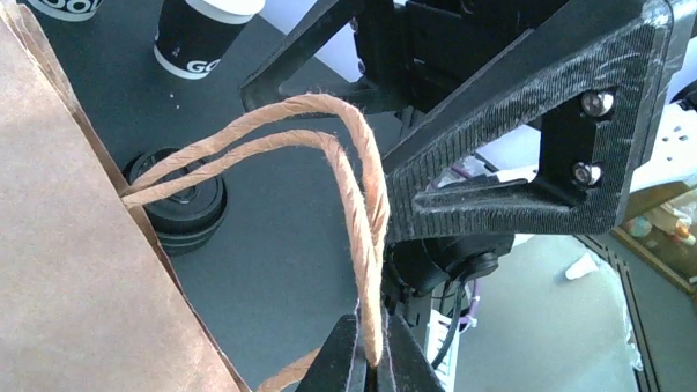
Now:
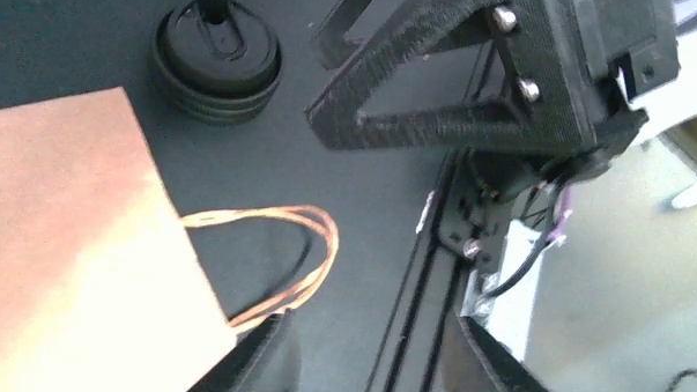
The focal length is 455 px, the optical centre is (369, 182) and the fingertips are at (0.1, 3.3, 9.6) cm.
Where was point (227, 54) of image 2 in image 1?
[181, 199]
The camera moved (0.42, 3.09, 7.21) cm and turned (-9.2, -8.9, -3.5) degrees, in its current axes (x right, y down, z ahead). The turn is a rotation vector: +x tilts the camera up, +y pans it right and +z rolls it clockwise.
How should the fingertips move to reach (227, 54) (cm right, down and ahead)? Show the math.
Match in image 1: (181, 199)
Lens distortion: small
With the camera's turn undone = (181, 199) rotated by (9.2, 8.9, 3.5) degrees = (260, 118)
Parallax in y = 118 − 54 = 64 px
Pixels from centre = 118 − 182 = -64 px
Depth = (focal length × move down − pixels from centre × move ahead) / parallax = (455 × 3.09 − (-64) × 7.21) / 64 = (1405.95 − (-461.44)) / 64 = 1867.39 / 64 = 29.2 cm
Right of the camera = (x − centre x) × depth / focal length = (227 − 369) × 29.2 / 455 = -9.1 cm
Down from the camera = (y − centre y) × depth / focal length = (54 − 182) × 29.2 / 455 = -8.2 cm
From the fingertips = (right, down, depth) − fingertips = (-9.1, -8.2, 29.2) − (0.1, 3.3, 9.6) = (-9.2, -11.5, 19.6) cm
Would closing now pinch that exact spot? no
